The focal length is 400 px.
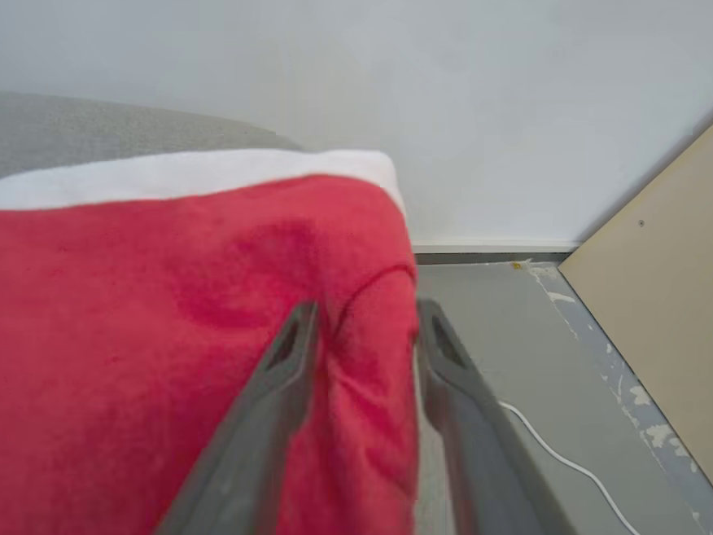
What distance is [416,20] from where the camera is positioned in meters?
0.400

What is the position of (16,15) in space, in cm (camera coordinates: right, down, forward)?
(-26.1, -19.4, 32.4)

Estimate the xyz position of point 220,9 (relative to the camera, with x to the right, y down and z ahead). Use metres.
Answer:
(-0.114, -0.218, 0.360)

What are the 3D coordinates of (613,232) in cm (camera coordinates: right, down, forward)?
(47.1, -6.5, 70.5)

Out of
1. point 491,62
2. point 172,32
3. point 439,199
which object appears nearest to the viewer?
point 172,32

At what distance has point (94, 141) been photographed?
248mm

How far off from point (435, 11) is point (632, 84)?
294 millimetres

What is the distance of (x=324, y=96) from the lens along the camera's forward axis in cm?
43.3

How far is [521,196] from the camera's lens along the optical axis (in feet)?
1.967

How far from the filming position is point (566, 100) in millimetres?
496

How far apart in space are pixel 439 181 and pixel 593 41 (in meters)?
0.230

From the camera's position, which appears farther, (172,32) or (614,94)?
(614,94)

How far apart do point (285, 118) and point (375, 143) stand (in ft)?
0.348

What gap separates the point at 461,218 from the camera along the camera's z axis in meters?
0.605

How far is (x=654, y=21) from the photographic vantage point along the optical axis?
0.447m

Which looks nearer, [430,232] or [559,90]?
[559,90]

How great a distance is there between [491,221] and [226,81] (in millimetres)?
417

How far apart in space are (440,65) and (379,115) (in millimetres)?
81

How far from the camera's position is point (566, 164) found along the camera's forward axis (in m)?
0.573

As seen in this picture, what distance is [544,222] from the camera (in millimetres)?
656

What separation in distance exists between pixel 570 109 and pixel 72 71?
0.535m

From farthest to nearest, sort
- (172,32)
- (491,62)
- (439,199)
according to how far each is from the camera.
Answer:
(439,199) > (491,62) > (172,32)
